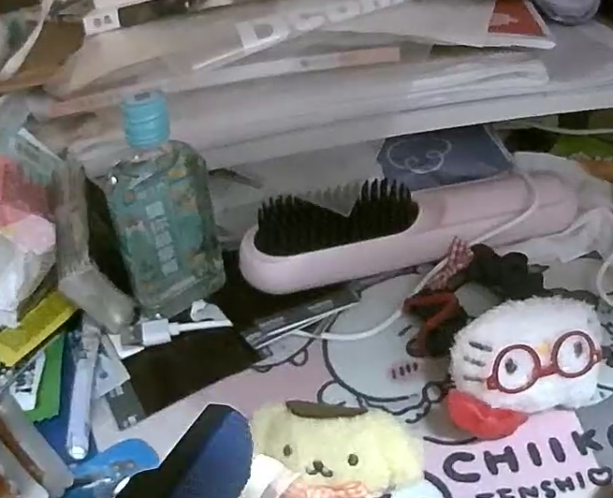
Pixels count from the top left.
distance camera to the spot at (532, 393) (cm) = 21.1
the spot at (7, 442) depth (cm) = 22.7
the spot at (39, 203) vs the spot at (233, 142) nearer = spot at (39, 203)
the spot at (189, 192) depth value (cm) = 28.1
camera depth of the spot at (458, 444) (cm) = 22.5
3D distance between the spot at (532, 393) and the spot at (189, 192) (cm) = 18.4
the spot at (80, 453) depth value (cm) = 22.7
